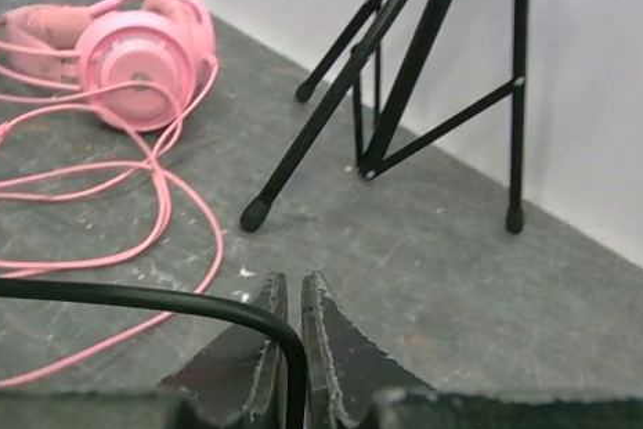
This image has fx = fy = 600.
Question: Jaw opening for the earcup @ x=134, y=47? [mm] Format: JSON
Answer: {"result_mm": 98}

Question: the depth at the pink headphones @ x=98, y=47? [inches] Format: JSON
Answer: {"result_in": 19.2}

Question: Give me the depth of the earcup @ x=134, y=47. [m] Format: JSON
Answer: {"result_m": 0.488}

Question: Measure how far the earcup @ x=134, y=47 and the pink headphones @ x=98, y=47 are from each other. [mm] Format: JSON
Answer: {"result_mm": 30}

